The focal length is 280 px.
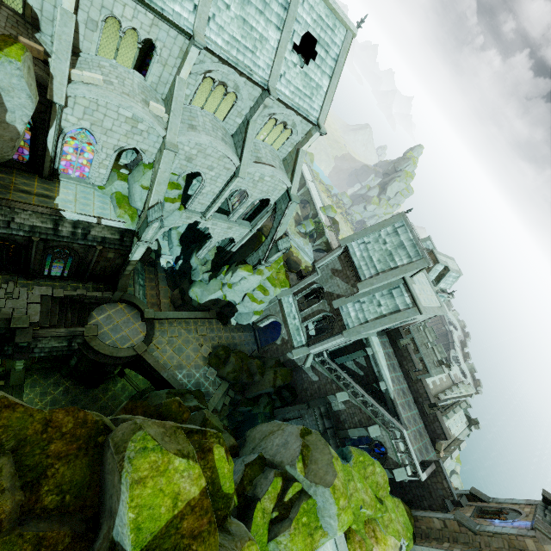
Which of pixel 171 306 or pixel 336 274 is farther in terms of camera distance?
pixel 171 306

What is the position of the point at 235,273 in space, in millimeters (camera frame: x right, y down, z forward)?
(-4162, -224, 28641)

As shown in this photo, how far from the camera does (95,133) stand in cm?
1709

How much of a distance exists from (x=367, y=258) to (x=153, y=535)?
2334 cm

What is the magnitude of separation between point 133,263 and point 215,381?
14.8 metres

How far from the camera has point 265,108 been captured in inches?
830

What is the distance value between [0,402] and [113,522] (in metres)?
4.72

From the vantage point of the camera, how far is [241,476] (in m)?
14.4

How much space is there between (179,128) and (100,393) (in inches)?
1065

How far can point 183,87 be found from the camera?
709 inches

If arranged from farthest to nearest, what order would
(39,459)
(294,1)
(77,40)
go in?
1. (294,1)
2. (77,40)
3. (39,459)

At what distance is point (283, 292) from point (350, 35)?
24336mm

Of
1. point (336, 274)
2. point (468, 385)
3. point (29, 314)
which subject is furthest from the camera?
point (468, 385)

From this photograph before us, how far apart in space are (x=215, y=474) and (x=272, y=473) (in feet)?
19.8

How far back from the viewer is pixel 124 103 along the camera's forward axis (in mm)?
15898

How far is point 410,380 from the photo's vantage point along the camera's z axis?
2809 cm

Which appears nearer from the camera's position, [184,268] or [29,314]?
[29,314]

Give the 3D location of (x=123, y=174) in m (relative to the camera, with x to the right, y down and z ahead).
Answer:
(-11.62, -7.73, 21.06)

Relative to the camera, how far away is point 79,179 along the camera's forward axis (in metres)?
19.8

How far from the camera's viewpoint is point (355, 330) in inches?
1005

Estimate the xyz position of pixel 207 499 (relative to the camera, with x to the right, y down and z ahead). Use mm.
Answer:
(-2018, 6697, 8227)

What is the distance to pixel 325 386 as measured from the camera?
2839cm

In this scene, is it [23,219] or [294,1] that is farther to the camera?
[294,1]
